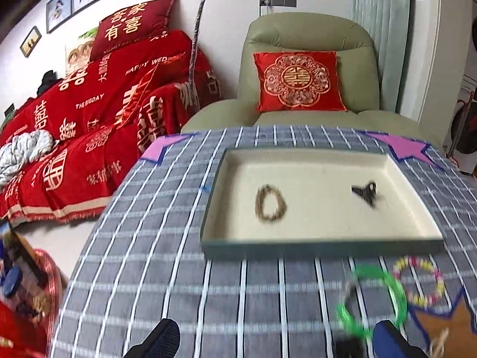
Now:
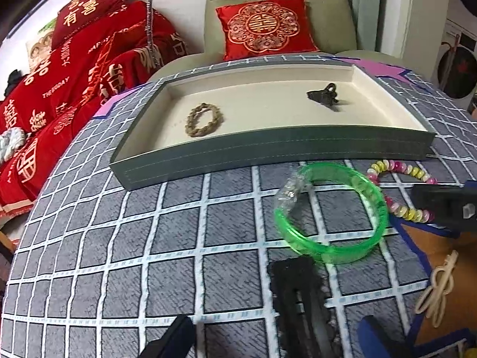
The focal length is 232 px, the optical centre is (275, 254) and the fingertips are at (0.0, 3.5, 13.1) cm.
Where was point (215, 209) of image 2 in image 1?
[291, 293]
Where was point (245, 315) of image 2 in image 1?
out of view
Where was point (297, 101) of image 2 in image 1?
[343, 192]
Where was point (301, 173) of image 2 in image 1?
[352, 275]
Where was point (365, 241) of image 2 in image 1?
[390, 324]
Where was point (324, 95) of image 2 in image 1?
[366, 193]
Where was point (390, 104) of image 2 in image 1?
[415, 202]
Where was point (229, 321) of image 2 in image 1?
out of view
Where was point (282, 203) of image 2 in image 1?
[342, 300]
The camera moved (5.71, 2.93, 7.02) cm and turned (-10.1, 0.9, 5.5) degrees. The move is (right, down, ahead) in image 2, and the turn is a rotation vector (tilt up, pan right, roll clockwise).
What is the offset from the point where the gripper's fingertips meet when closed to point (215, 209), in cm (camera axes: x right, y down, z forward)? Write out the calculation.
In image 1: (291, 293)
Lens distortion: small
With the camera's turn undone = (291, 293) rotated by (10.1, -0.9, -5.5) degrees = (289, 250)
Parallax in x = 289 - 215 = 74 px
Pixels from centre = 289 - 275 = 14 px
Depth = (focal length × move right - pixels from centre × move ahead) / parallax = (232 × 5.71 - 14 × 7.02) / 74 = (1324.72 - 98.28) / 74 = 1226.44 / 74 = 16.6 cm
Right of the camera ≈ -4.5 cm
Down from the camera ≈ -3.3 cm
From the fingertips = (right, down, depth) - fingertips = (-4.5, -3.3, 16.6) - (0.0, 3.5, 13.1) = (-4.5, -6.8, 3.5) cm
Is that point where the fingertips would close? no
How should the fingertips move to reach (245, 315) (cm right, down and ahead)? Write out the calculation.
In image 1: out of view, so can't triangulate
Depth by eye ≈ 12.4 cm
Right of the camera = (x - centre x) × depth / focal length = (245 - 275) × 12.4 / 232 = -1.6 cm
Down from the camera = (y - centre y) × depth / focal length = (315 - 254) × 12.4 / 232 = 3.3 cm
From the fingertips = (right, down, depth) - fingertips = (-1.6, 3.3, 12.4) - (0.0, 3.5, 13.1) = (-1.6, -0.2, -0.7) cm
Is that point where the fingertips would close? yes
